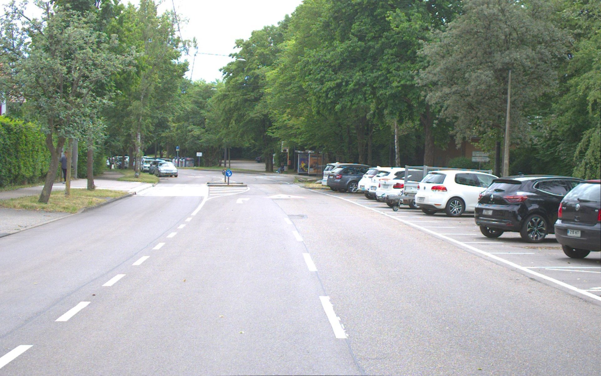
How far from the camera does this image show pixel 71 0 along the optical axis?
38116mm

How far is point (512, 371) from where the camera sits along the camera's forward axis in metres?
8.15

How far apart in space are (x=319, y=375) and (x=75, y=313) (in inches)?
160

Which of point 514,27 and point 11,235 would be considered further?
point 514,27

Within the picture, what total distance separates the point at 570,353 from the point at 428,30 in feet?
144

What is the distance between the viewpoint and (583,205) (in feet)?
60.4

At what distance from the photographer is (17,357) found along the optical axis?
8.51m

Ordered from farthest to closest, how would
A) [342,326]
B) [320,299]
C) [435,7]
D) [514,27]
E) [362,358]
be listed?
1. [435,7]
2. [514,27]
3. [320,299]
4. [342,326]
5. [362,358]

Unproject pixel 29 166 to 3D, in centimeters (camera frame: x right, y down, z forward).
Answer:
(-1192, -76, 4758)

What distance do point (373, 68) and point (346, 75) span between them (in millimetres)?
1479

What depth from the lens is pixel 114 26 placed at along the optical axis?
37855 mm

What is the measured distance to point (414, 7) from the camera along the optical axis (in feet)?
181

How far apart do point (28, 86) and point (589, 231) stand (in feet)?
64.4

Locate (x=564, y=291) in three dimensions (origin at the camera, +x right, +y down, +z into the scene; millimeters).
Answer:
(3370, 1353, 13585)

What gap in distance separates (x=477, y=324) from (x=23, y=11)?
23.3m

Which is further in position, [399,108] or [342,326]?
[399,108]

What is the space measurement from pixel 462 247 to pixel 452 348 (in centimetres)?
1165

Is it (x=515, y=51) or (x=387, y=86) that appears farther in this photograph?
(x=387, y=86)

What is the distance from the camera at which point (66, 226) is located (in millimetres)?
25151

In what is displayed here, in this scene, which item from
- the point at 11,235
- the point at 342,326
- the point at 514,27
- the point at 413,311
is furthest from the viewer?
the point at 514,27

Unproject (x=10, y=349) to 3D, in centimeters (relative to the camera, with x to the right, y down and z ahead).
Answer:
(-241, 137, 895)

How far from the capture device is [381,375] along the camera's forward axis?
26.5 feet

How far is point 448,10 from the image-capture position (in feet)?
189
